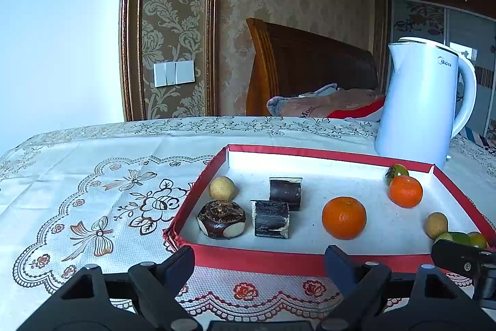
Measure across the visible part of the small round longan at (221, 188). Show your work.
Real size ≈ 2.8 cm
Edge pixels: (209, 188), (235, 188)
Size in the image = 235 - 209 = 26 px
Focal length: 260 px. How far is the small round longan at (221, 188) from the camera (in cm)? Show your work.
Distance = focal length × real size / size in the image = 260 × 2.8 / 26 = 28.0 cm
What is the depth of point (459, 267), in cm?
11.4
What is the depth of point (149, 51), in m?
0.75
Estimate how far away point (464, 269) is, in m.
0.11
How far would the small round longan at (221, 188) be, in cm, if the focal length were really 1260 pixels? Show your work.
Distance = focal length × real size / size in the image = 1260 × 2.8 / 26 = 135.7 cm
